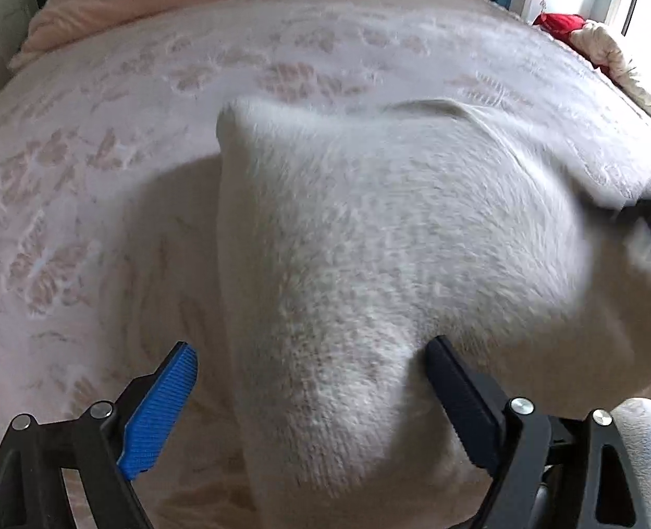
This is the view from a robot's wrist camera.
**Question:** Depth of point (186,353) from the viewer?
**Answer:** 10.6 centimetres.

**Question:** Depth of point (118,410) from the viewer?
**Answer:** 6.5 centimetres.

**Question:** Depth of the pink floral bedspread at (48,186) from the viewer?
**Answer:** 22.4 centimetres.

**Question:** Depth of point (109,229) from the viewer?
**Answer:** 20.1 centimetres.

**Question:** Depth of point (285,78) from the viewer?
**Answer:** 31.7 centimetres.

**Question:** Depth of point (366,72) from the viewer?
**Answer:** 33.5 centimetres.

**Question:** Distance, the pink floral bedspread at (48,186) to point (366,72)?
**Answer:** 38.0 centimetres.

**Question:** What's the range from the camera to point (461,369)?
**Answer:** 9.0 centimetres.

